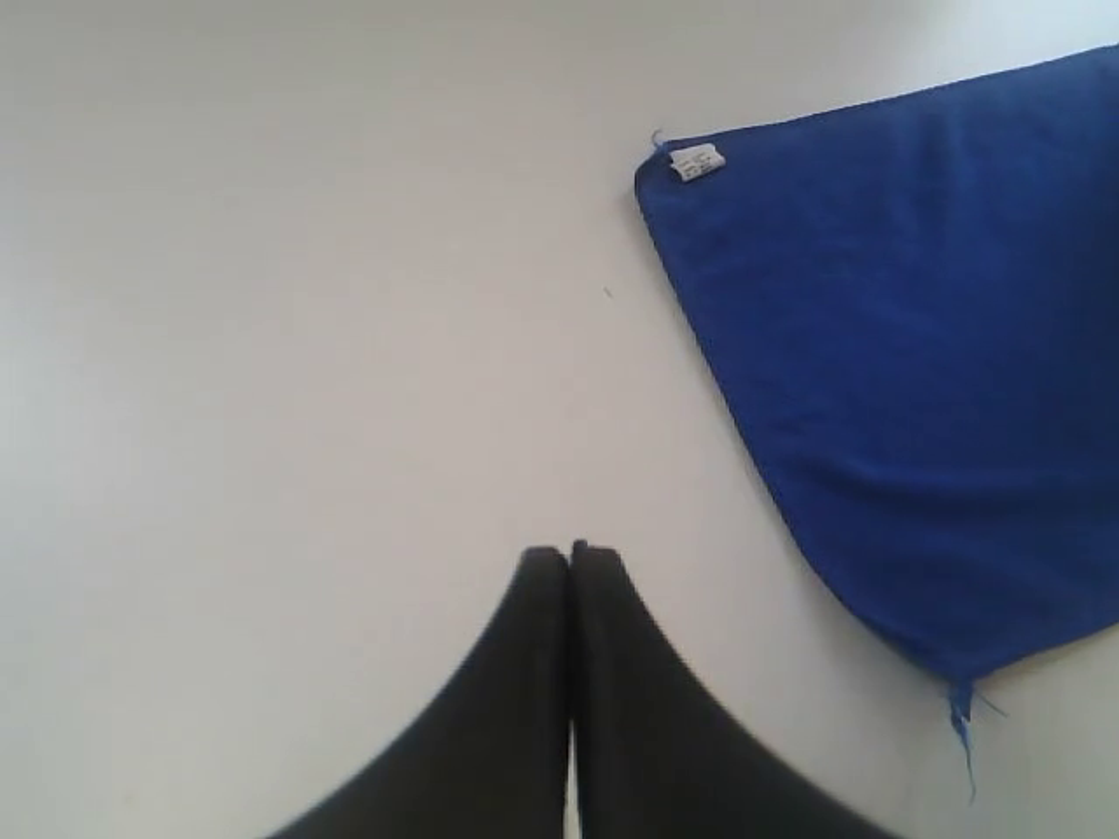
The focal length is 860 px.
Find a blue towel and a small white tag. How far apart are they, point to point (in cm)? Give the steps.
Blue towel: pixel (892, 270), depth ≈ 42.6 cm
Small white tag: pixel (693, 161), depth ≈ 46.2 cm
Offset across the image ≈ 11.2 cm
Depth offset = 46.2 − 42.6 = 3.6 cm
Total distance = √(offset across the image² + depth offset²) = √(11.2² + 3.6²) = 11.8 cm
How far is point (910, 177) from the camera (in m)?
0.449
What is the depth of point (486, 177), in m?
0.453
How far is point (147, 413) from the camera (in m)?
0.377
